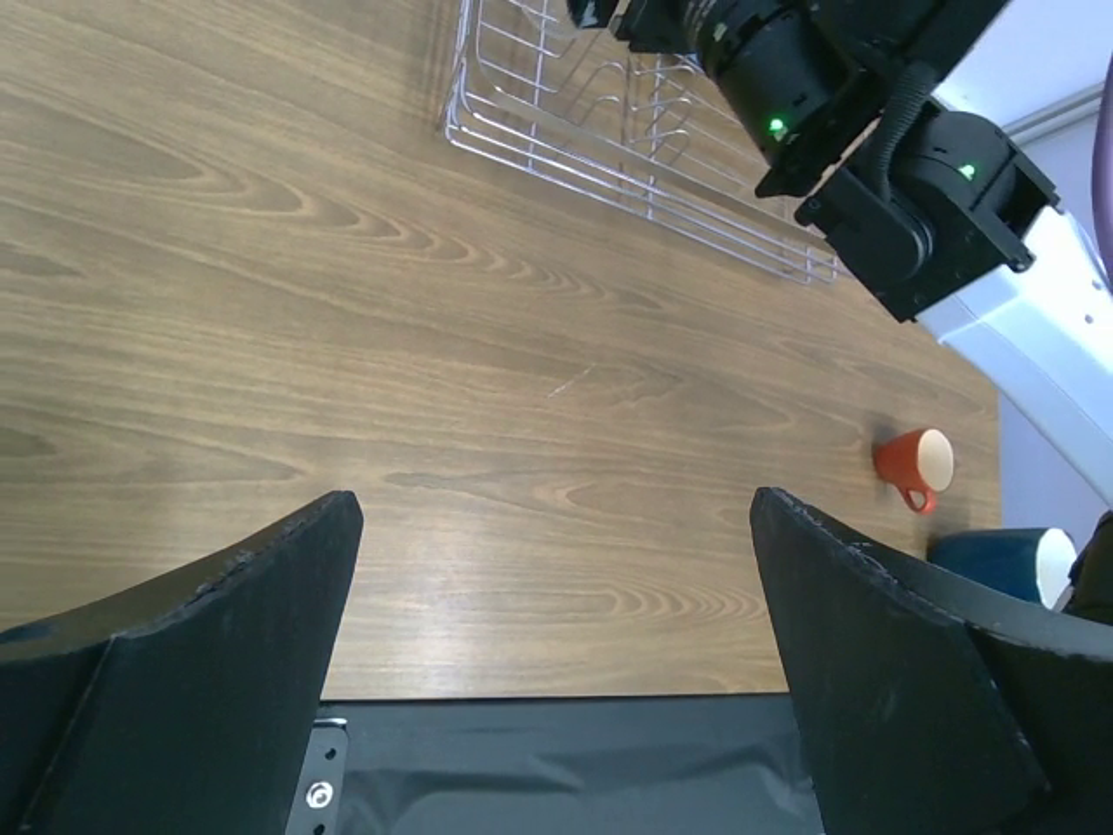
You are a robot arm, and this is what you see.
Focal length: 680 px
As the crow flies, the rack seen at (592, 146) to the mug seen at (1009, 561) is 551 millimeters.
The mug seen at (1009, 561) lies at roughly 649 millimeters from the camera.
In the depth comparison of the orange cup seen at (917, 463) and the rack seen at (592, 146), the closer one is the rack.
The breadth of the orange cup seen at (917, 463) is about 68 millimeters.
